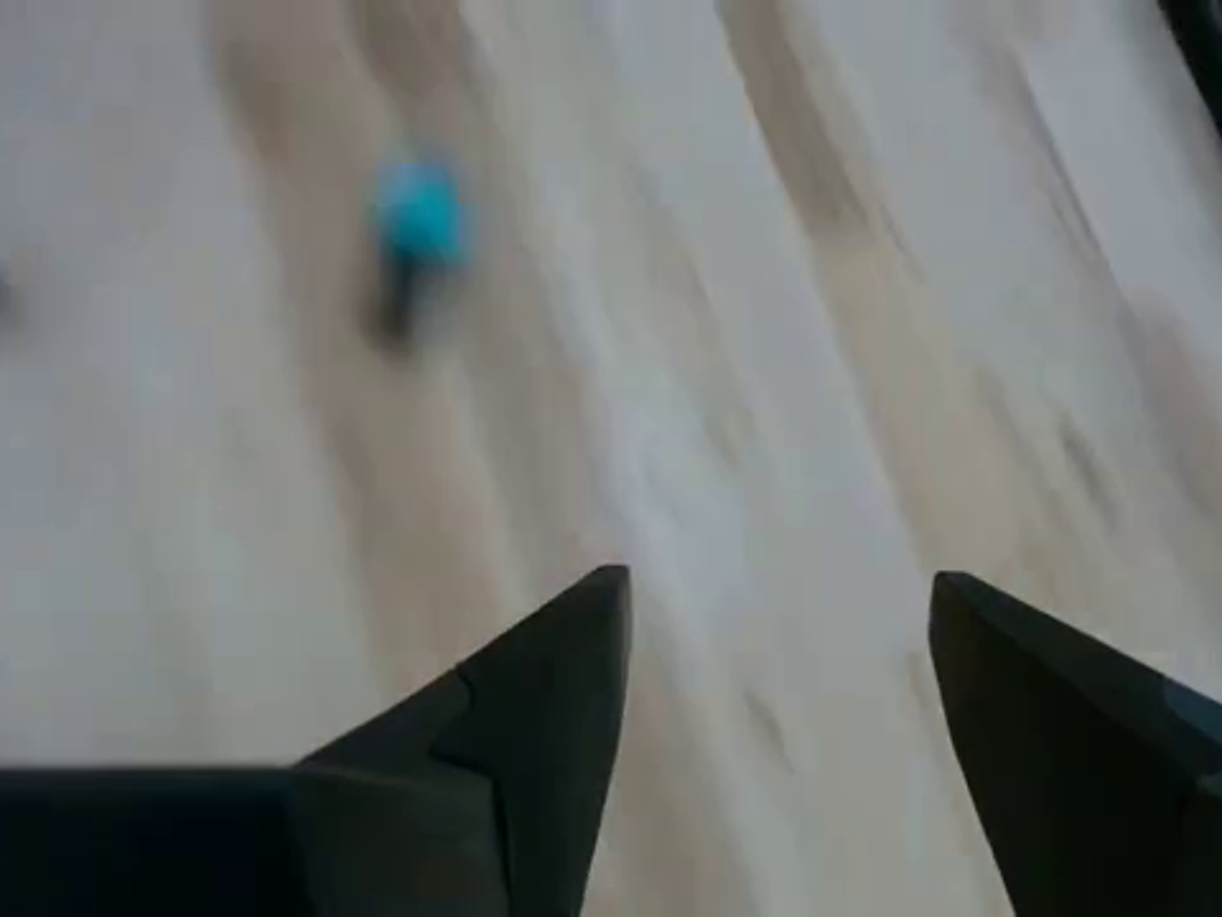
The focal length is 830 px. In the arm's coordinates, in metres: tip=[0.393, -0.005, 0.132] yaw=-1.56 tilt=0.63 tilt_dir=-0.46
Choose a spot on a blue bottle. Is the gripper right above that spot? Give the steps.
Blue bottle: pixel (416, 235)
Spot straight below the gripper: (581, 616)
Offset right in the image ≈ -0.055 m
Offset up in the image ≈ 0.114 m
Image right, in the arm's axes = (cos(yaw), sin(yaw)) = (cos(-1.56), sin(-1.56)) = (0.011, -1.000)
Image up, in the arm's axes = (-sin(yaw), cos(yaw)) = (1.000, 0.011)
Move = offset right · image right + offset up · image up = -0.055 · (0.011, -1.000) + 0.114 · (1.000, 0.011) = (0.113, 0.056) m
New position = tip + move = (0.393, -0.005) + (0.113, 0.056) = (0.506, 0.051) m
Distance to move = √(0.113² + 0.056²) = 0.126 m
Lined up (within 0.02 m)? 0.126 ≥ 0.02, so no
